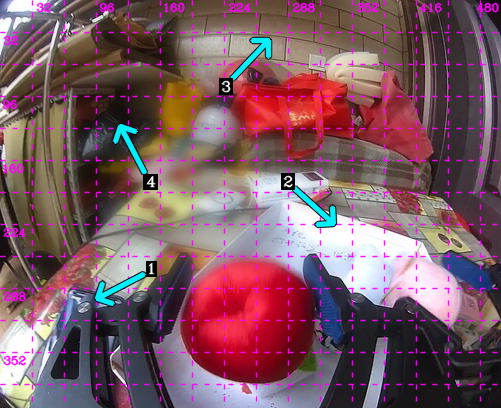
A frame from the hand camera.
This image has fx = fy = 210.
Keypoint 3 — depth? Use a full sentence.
From where the picture was taken, keypoint 3 is about 760 millimeters away.
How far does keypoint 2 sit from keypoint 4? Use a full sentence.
The segment joining keypoint 4 and keypoint 2 has a length of 838 millimeters.
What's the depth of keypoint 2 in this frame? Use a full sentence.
From the viewpoint of this photo, keypoint 2 is 281 millimeters away.
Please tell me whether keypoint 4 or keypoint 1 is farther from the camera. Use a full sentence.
When keypoint 4 and keypoint 1 are compared by camera distance, the farther is keypoint 4.
